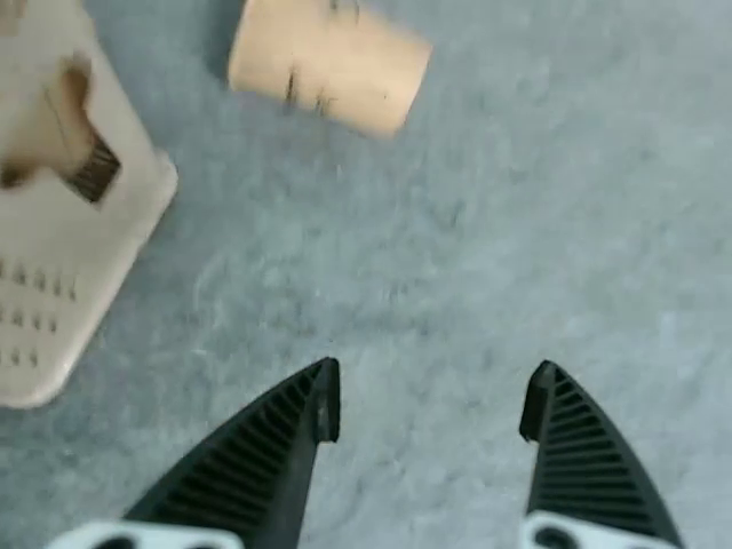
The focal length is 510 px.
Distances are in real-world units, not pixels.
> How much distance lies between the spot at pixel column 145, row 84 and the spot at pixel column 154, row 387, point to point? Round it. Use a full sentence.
The spot at pixel column 145, row 84 and the spot at pixel column 154, row 387 are 16 cm apart.
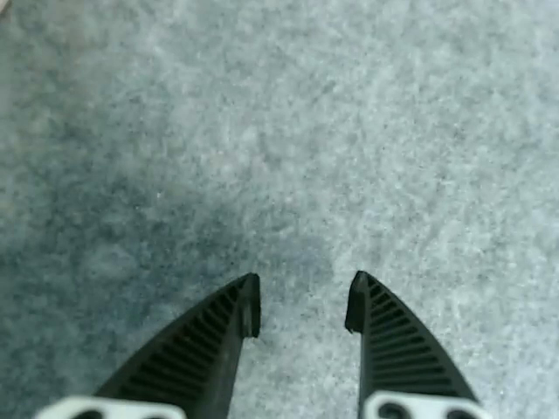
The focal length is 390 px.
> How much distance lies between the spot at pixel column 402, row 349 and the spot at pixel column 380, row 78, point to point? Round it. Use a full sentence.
The spot at pixel column 402, row 349 and the spot at pixel column 380, row 78 are 10 cm apart.
